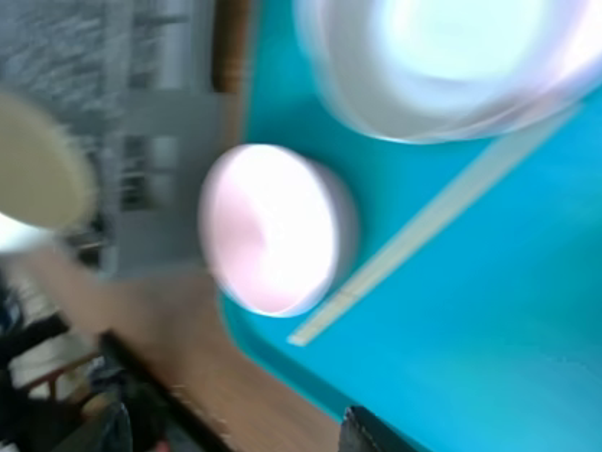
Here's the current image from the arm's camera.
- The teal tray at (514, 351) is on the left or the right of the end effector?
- right
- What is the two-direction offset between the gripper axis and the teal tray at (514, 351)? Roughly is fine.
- right by 6 inches, then down by 3 inches
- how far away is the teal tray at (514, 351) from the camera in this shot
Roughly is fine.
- 10 inches
